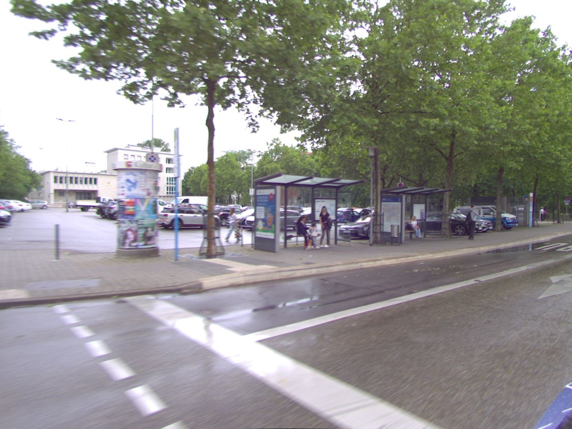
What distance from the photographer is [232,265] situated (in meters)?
8.96

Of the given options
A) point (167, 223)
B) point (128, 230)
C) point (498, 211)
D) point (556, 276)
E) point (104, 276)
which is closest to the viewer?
point (104, 276)

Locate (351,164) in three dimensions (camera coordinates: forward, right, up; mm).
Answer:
(30433, 5627, 4171)

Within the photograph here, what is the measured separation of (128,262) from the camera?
954 centimetres

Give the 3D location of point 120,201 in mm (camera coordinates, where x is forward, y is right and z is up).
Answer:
(10906, -5047, 398)

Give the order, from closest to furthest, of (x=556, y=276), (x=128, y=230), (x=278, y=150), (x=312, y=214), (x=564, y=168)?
(x=556, y=276) < (x=128, y=230) < (x=312, y=214) < (x=564, y=168) < (x=278, y=150)

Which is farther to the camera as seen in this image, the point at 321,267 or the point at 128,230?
the point at 128,230

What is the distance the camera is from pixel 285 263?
30.5 ft

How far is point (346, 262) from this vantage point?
9.88 m

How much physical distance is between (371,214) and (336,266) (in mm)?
6725

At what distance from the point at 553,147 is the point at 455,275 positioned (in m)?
18.3

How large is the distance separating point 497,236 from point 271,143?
58694 mm

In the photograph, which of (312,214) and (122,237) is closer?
(122,237)

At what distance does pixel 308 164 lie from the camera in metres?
72.8

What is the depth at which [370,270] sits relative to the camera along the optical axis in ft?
31.6

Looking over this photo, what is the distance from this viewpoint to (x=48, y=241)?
573 inches

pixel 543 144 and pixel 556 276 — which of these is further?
pixel 543 144

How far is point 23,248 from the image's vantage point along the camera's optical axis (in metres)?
12.4

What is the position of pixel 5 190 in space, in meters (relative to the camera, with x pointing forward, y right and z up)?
(50.34, -39.18, 3.31)

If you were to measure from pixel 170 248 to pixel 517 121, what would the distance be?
669 inches

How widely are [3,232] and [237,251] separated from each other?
12.8m

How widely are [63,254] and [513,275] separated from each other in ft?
42.8

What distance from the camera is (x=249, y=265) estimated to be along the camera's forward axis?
8.86 metres
